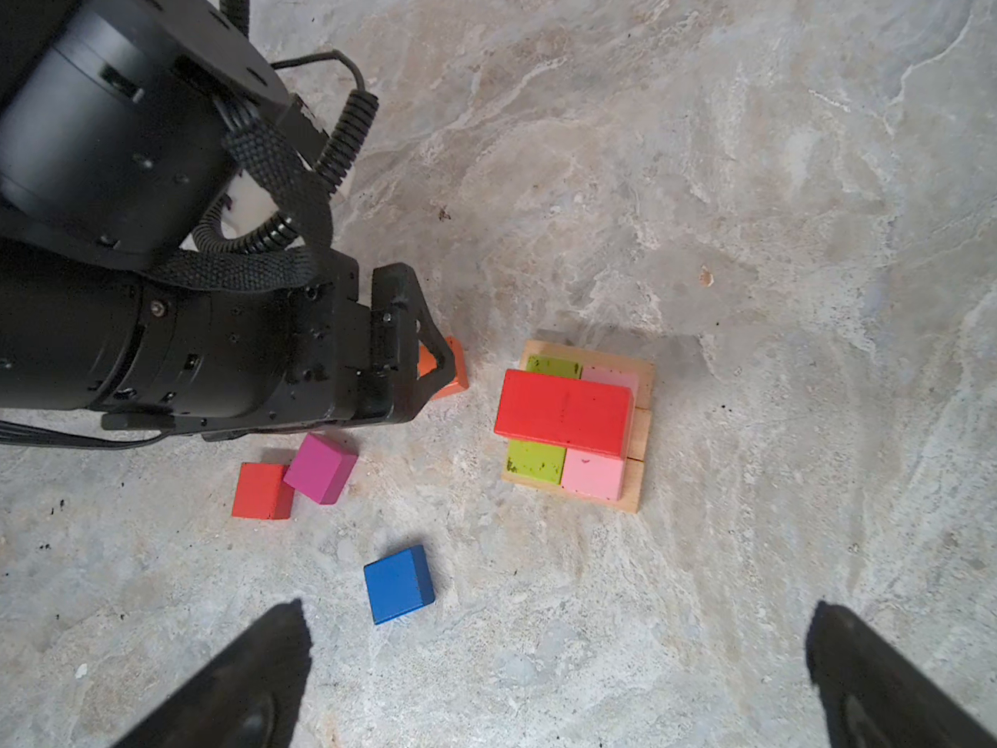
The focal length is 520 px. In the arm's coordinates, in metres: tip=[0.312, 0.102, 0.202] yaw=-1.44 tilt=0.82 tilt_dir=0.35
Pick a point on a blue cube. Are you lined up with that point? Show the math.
Blue cube: at (398, 581)
Where the gripper would land, going straight down: (630, 567)
Gap right in the image ≈ -0.123 m
Gap up in the image ≈ -0.006 m
Image right, in the arm's axes = (cos(yaw), sin(yaw)) = (cos(-1.44), sin(-1.44)) = (0.130, -0.991)
Image up, in the arm's axes = (-sin(yaw), cos(yaw)) = (0.991, 0.130)
Move = gap right × image right + gap up × image up = -0.123 × (0.130, -0.991) + (-0.006) × (0.991, 0.130) = (-0.022, 0.121) m
Goal = tip + move = (0.312, 0.102) + (-0.022, 0.121) = (0.290, 0.223) m
Length of the move = √((-0.022)² + 0.121²) = 0.123 m
Lined up (within 0.02 m)? 0.123 ≥ 0.02, so no
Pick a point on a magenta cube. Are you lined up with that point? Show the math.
Magenta cube: at (321, 465)
Where the gripper would land, going straight down: (630, 567)
Gap right in the image ≈ -0.177 m
Gap up in the image ≈ 0.052 m
Image right, in the arm's axes = (cos(yaw), sin(yaw)) = (cos(-1.44), sin(-1.44)) = (0.130, -0.991)
Image up, in the arm's axes = (-sin(yaw), cos(yaw)) = (0.991, 0.130)
Move = gap right × image right + gap up × image up = -0.177 × (0.130, -0.991) + 0.052 × (0.991, 0.130) = (0.029, 0.182) m
Goal = tip + move = (0.312, 0.102) + (0.029, 0.182) = (0.341, 0.284) m
Length of the move = √(0.029² + 0.182²) = 0.184 m
Lined up (within 0.02 m)? 0.184 ≥ 0.02, so no
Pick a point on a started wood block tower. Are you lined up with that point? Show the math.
Started wood block tower: at (573, 421)
Where the gripper would land, going straight down: (630, 567)
Gap right in the image ≈ -0.018 m
Gap up in the image ≈ 0.061 m
Image right, in the arm's axes = (cos(yaw), sin(yaw)) = (cos(-1.44), sin(-1.44)) = (0.130, -0.991)
Image up, in the arm's axes = (-sin(yaw), cos(yaw)) = (0.991, 0.130)
Move = gap right × image right + gap up × image up = -0.018 × (0.130, -0.991) + 0.061 × (0.991, 0.130) = (0.058, 0.026) m
Goal = tip + move = (0.312, 0.102) + (0.058, 0.026) = (0.370, 0.128) m
Length of the move = √(0.058² + 0.026²) = 0.064 m
Lined up (within 0.02 m)? 0.064 ≥ 0.02, so no
